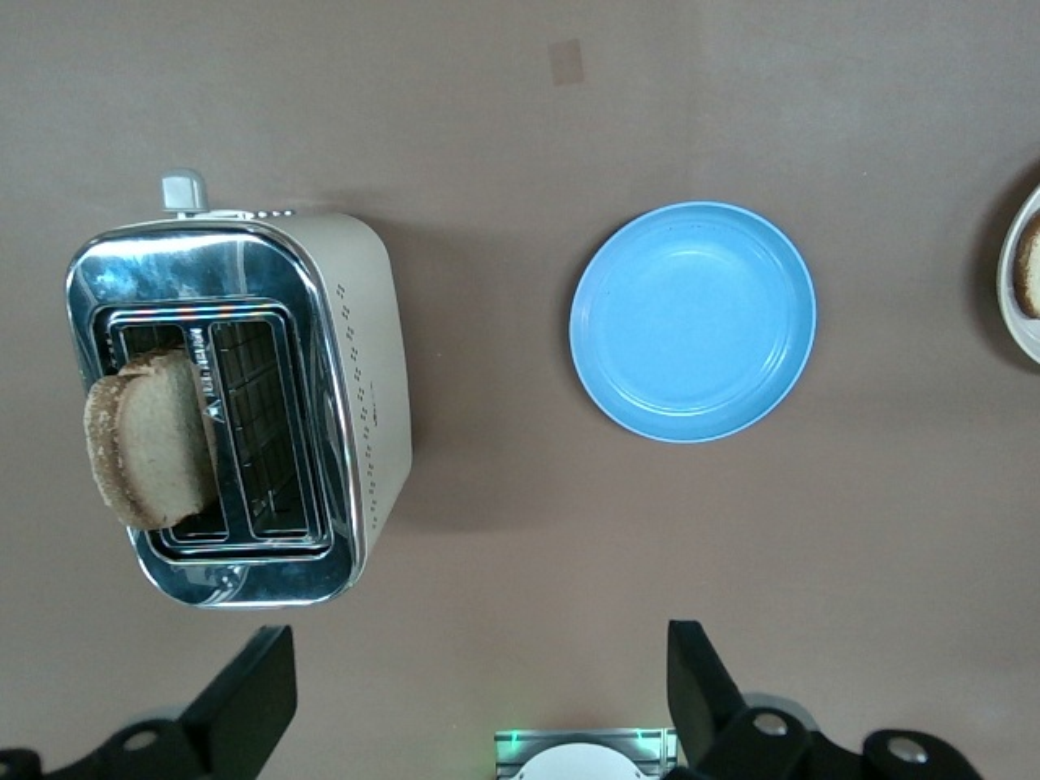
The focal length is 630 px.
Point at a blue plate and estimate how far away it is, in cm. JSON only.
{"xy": [694, 320], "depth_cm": 52.5}
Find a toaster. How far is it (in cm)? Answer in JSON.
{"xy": [358, 376], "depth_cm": 39.9}
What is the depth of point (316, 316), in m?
0.353
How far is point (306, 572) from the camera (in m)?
0.404
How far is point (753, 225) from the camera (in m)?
0.489
